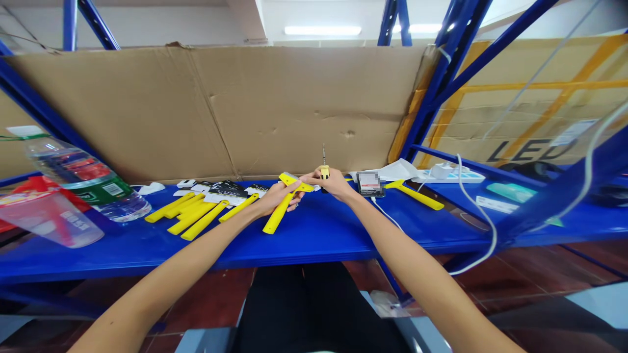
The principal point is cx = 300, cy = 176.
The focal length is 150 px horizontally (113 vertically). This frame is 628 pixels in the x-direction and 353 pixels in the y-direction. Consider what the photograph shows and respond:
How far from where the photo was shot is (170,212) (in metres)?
0.45

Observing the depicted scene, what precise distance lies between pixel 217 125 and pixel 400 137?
642 mm

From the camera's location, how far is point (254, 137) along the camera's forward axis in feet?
1.71

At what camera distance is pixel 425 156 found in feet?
2.13

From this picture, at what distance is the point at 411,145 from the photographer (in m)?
0.57

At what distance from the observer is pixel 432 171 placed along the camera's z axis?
0.59m

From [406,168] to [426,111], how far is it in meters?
0.26

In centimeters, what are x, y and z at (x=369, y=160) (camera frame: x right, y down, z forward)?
(29.2, -9.2, 65.9)

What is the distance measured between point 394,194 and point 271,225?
0.46 m

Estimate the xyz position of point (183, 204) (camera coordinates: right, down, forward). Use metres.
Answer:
(-0.369, 0.112, 0.482)

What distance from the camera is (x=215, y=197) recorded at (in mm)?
473

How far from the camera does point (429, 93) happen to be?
0.46 metres

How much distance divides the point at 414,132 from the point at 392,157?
138 mm

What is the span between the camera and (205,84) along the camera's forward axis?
17.25 inches

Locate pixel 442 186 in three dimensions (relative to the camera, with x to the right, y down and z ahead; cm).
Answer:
(55.4, 5.1, 60.6)

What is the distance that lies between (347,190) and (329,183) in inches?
1.91

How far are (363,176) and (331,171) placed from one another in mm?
249

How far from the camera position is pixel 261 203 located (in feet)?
1.22
